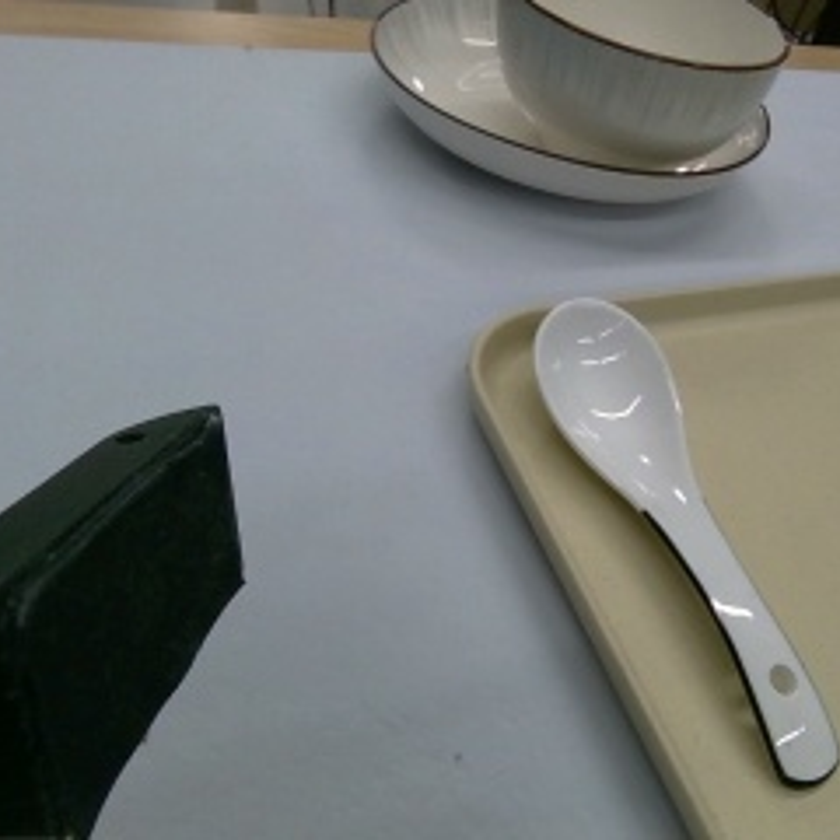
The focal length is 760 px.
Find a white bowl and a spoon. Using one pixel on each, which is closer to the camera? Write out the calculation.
White bowl: pixel (638, 75), depth ≈ 25.8 cm
Spoon: pixel (607, 383), depth ≈ 21.5 cm
Comparison: 21.5 < 25.8
Closer to the camera: spoon
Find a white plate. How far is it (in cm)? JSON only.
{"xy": [435, 54], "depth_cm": 35.6}
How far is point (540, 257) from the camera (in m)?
0.285
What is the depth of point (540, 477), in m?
0.204
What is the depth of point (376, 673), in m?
0.161
